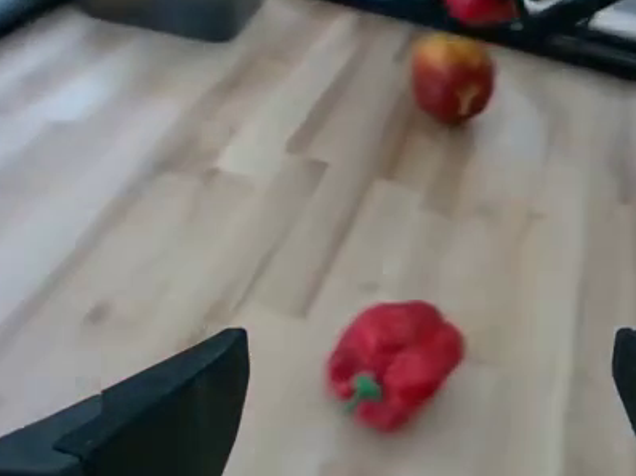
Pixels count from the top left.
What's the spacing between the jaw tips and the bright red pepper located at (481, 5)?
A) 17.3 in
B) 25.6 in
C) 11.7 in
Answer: A) 17.3 in
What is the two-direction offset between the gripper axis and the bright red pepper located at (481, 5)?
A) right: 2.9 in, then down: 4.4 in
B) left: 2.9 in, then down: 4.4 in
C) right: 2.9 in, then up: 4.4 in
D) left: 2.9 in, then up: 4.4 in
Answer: C) right: 2.9 in, then up: 4.4 in
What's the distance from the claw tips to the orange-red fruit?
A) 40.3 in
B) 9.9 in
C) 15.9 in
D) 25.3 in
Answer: C) 15.9 in
